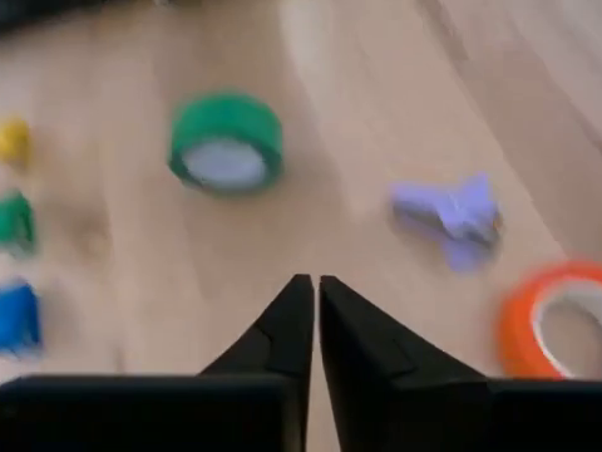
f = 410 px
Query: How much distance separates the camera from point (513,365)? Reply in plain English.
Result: The range from the camera to point (513,365) is 0.193 meters.
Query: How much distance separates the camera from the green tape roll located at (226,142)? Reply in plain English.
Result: The range from the camera to the green tape roll located at (226,142) is 0.198 meters.
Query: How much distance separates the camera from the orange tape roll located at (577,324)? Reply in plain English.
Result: The range from the camera to the orange tape roll located at (577,324) is 0.198 meters.
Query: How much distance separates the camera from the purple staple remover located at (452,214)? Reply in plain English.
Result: The range from the camera to the purple staple remover located at (452,214) is 0.189 meters.
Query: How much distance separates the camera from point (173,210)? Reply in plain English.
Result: The range from the camera to point (173,210) is 0.243 meters.
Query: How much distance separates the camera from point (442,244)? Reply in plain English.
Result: The range from the camera to point (442,244) is 0.217 meters.
